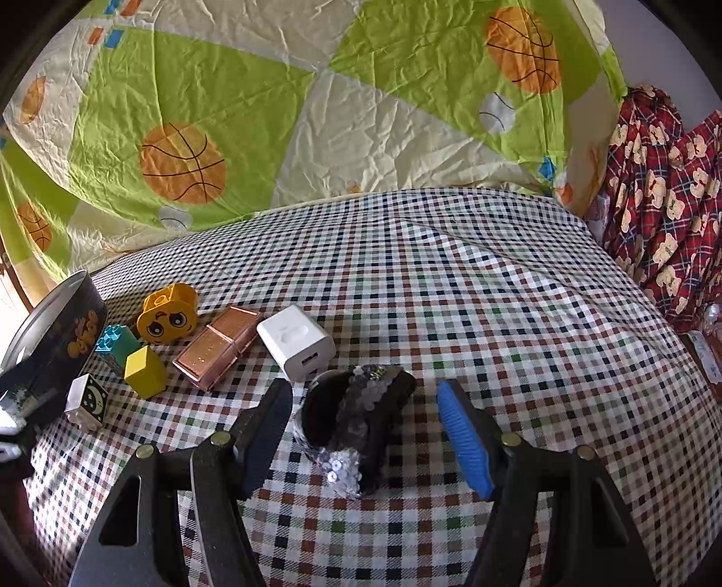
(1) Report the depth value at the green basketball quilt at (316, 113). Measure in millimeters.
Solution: 304 millimeters
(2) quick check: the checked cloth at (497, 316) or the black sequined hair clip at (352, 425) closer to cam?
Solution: The black sequined hair clip
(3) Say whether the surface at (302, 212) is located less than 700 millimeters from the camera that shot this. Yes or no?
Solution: Yes
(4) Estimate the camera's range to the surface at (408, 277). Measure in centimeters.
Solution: 24.4 centimeters
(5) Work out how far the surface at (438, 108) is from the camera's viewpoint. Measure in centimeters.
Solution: 30.2 centimeters
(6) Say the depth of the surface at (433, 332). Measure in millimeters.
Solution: 192 millimeters
